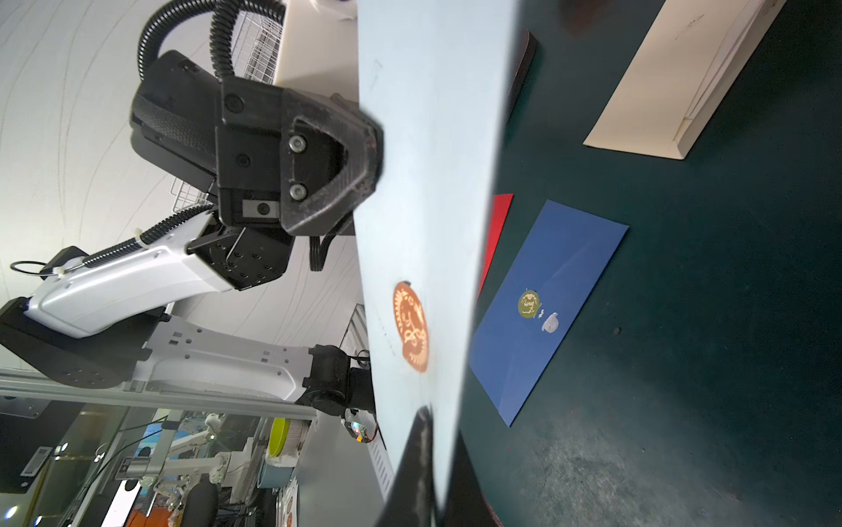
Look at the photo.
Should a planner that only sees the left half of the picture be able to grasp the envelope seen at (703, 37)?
No.
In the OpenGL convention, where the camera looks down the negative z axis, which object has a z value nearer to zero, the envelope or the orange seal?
The orange seal.
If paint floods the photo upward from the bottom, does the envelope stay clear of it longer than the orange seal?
Yes.
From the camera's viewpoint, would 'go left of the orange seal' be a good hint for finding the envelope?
No.
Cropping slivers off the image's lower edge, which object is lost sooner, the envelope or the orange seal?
The orange seal.
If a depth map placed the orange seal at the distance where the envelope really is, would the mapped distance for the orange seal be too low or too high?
Too high.
